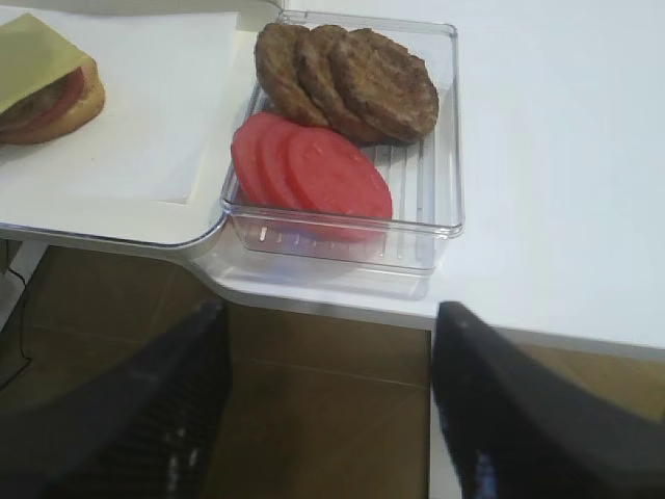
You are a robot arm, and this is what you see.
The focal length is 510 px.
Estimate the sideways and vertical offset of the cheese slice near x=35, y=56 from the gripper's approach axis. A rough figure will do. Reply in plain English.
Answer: Move the gripper 20 centimetres left and 5 centimetres up.
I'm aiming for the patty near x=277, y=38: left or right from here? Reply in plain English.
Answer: Confirmed: left.
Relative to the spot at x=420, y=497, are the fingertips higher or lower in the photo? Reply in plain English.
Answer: In the photo, the fingertips appear higher than the spot at x=420, y=497.
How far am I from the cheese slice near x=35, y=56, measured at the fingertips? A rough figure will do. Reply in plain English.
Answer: I'd put it at 33 centimetres.
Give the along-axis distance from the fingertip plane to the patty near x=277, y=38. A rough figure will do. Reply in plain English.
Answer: Something like 25 centimetres.
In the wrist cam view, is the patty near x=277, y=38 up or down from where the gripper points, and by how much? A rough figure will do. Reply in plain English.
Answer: Just 6 centimetres up.
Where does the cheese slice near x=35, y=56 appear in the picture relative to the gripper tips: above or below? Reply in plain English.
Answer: In the picture, the cheese slice near x=35, y=56 is above the gripper tips.
